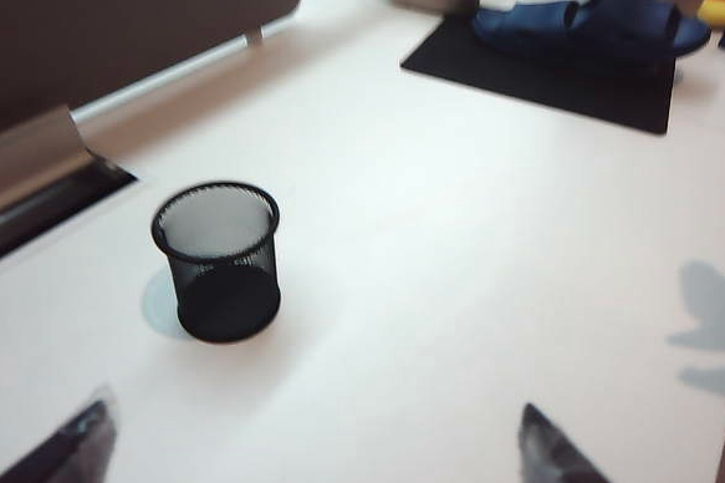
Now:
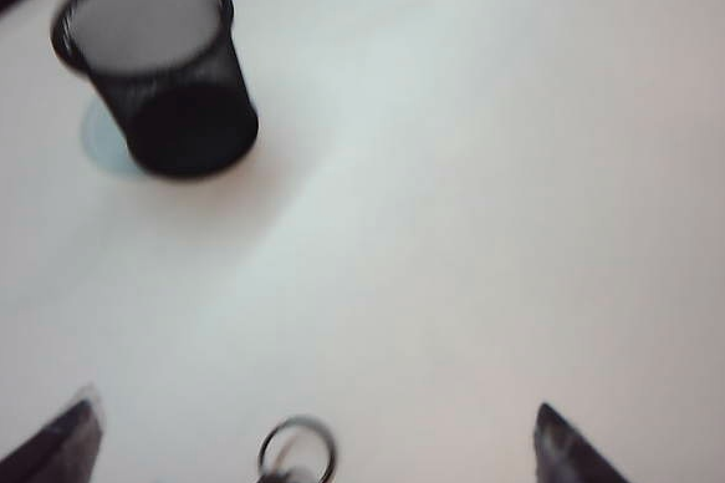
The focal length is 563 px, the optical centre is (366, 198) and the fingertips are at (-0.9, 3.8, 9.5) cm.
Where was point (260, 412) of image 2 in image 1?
out of view
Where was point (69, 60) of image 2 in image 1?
[159, 244]
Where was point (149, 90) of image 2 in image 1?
[206, 269]
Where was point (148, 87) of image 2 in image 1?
[206, 267]
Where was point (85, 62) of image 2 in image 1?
[166, 245]
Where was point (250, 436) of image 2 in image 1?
out of view
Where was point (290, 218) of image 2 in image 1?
[301, 374]
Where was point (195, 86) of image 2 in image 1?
[238, 267]
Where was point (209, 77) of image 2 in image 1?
[252, 263]
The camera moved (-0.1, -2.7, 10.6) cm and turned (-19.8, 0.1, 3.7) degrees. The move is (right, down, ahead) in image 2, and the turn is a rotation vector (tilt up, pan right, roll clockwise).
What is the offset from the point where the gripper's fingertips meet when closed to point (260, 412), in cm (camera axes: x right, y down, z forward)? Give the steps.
Match in image 1: out of view, so can't triangulate
Depth by eye ≈ 28.3 cm
Right of the camera = (x − centre x) × depth ÷ focal length = (260 − 366) × 28.3 ÷ 563 = -5.3 cm
Down from the camera = (y − centre y) × depth ÷ focal length = (412 − 198) × 28.3 ÷ 563 = 10.8 cm
From the fingertips = (right, down, depth) − fingertips = (-5.3, 10.8, 28.3) − (-0.9, 3.8, 9.5) = (-4.4, 7.0, 18.8) cm
Between the fingers? no
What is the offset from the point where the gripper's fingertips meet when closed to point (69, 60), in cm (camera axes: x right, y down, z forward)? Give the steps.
Match in image 1: (159, 244)
Lens distortion: small
With the camera's turn undone = (159, 244) rotated by (19.8, -0.1, -3.7) degrees = (149, 60)
Shift in x = 149 − 69 = 80 px
Pixels from centre = 149 − 366 = -217 px
Depth = (focal length × move right − pixels from centre × move ahead) ÷ shift = (563 × (-0.1) − (-217) × 10.6) ÷ 80 = (-56.3 − (-2300.2)) ÷ 80 = 2243.9 ÷ 80 = 28.0 cm
Right of the camera = (x − centre x) × depth ÷ focal length = (69 − 366) × 28.0 ÷ 563 = -14.8 cm
Down from the camera = (y − centre y) × depth ÷ focal length = (60 − 198) × 28.0 ÷ 563 = -6.9 cm
From the fingertips = (right, down, depth) − fingertips = (-14.8, -6.9, 28.0) − (-0.9, 3.8, 9.5) = (-13.9, -10.7, 18.5) cm
Between the fingers? no
